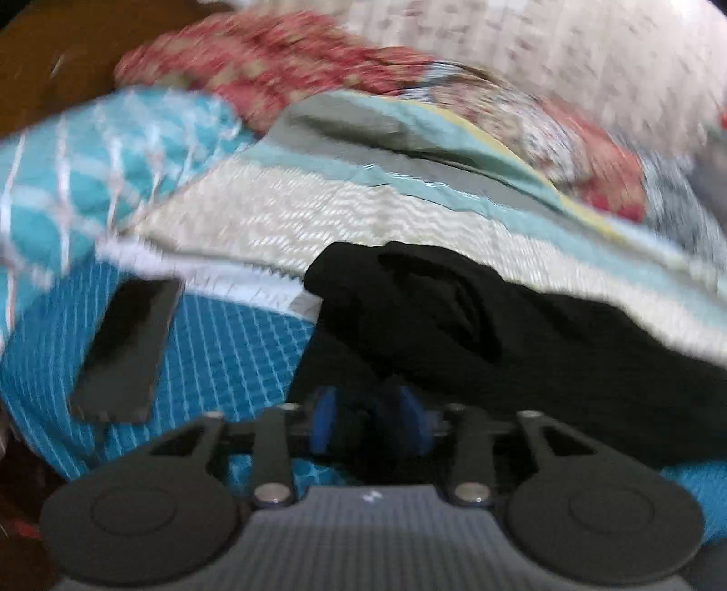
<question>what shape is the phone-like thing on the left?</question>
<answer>it's a flat rectangle with rounded corners.</answer>
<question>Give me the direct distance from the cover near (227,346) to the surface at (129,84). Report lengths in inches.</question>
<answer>32.0 in</answer>
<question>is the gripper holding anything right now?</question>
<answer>doesn't look like it, though dark cloth is right by the fingers</answer>
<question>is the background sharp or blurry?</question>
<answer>pretty blurry</answer>
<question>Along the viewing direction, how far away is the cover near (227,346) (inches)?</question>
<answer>10.4 in</answer>
